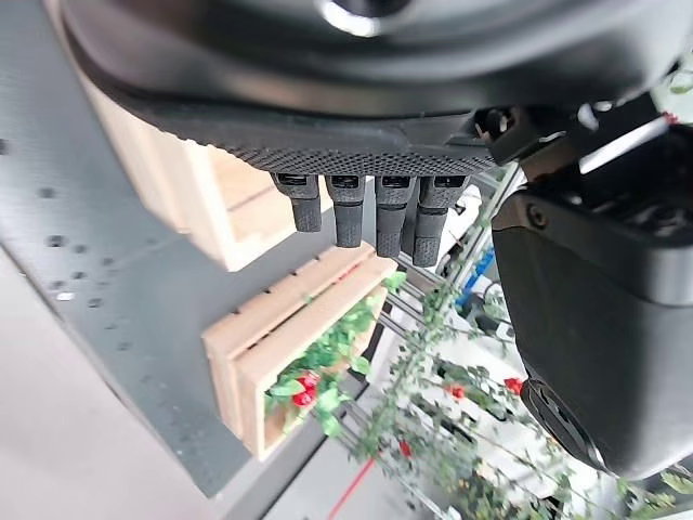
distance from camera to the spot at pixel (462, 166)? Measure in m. 0.079
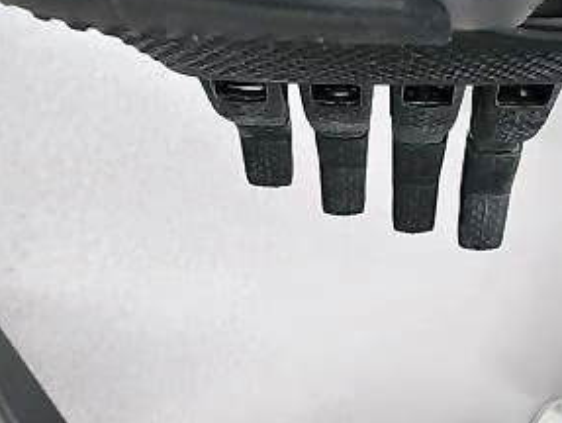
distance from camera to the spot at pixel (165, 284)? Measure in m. 0.788
